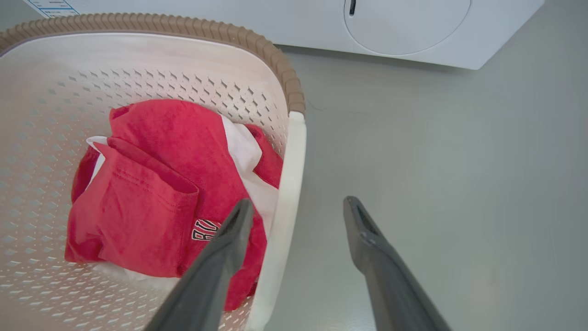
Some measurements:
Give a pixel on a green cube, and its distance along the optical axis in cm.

I can't spot any green cube.

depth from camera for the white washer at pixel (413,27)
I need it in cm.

Measured from the camera, the white washer at pixel (413,27) is 22.0 centimetres away.

